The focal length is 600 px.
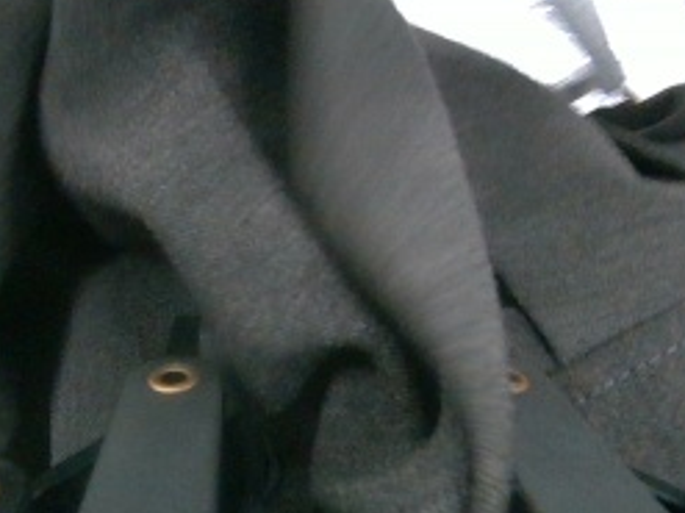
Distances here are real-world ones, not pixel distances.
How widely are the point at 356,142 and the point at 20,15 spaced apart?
0.05 m

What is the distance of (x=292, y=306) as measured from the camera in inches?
2.93

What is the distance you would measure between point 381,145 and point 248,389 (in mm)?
36

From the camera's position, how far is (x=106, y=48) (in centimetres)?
8.4

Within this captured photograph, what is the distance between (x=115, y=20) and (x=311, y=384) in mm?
59

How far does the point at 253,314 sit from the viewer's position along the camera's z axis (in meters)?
0.07

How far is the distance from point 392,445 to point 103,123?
2.29 inches

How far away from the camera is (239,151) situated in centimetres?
8.3

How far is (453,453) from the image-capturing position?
6.6 cm

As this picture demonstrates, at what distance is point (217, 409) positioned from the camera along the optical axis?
2.64 inches

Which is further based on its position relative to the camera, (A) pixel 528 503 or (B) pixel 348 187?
(B) pixel 348 187

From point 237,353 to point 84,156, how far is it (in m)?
0.04

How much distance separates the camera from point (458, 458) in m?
0.07

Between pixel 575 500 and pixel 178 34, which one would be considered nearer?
pixel 575 500

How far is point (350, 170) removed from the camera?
8.2 centimetres

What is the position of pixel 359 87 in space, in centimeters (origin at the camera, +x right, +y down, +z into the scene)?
(0.2, -2.3, 8.4)

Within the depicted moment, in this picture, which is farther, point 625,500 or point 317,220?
point 317,220

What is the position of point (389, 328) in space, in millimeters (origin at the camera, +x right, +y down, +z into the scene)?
(5, 9, 77)

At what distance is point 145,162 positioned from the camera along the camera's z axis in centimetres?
8.1

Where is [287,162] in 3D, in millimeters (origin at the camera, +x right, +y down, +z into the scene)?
(-8, -14, 88)
